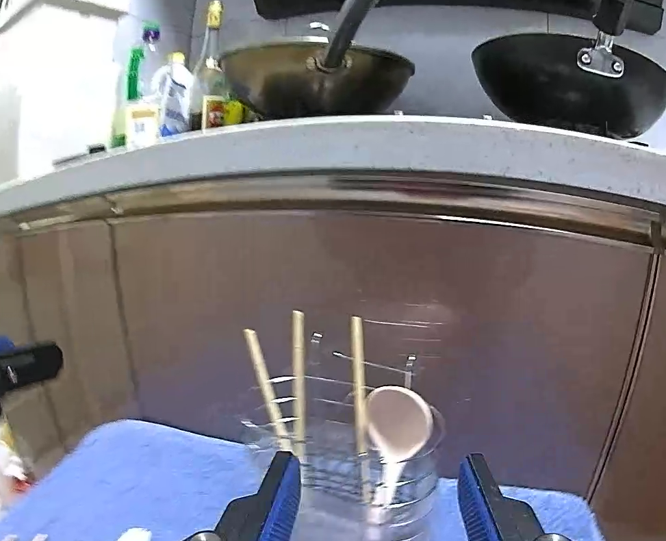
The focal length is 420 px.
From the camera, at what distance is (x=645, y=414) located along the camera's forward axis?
300 mm

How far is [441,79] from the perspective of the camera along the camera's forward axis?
2.717 ft

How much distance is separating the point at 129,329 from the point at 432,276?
0.37 meters

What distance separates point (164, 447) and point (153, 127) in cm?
52.7

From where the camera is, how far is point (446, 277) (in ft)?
1.13

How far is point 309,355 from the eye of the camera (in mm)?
401

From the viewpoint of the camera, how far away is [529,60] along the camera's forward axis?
0.46m

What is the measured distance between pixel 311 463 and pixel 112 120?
2.369ft

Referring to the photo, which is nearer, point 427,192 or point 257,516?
point 257,516

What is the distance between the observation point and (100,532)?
29.8 centimetres

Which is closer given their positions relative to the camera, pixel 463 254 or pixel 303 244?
pixel 463 254

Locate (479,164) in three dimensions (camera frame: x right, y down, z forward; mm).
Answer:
(110, -86, 308)

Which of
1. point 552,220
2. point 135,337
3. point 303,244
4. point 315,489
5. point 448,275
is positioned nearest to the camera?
point 315,489

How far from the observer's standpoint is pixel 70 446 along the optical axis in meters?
0.61

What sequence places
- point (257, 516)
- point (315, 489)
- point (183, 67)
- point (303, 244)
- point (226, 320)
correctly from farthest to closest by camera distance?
point (183, 67)
point (226, 320)
point (303, 244)
point (315, 489)
point (257, 516)

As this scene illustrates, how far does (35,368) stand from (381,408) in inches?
8.46

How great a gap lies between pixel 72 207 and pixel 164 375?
0.26m

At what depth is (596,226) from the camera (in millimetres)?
292

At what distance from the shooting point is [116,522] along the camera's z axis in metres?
0.31

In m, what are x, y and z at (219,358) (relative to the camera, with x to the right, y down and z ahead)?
(-0.125, 0.091, 0.441)

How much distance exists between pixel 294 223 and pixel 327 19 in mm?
749

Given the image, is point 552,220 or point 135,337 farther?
point 135,337

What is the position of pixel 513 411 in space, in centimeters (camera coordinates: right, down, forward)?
(16.5, 12.5, 34.5)
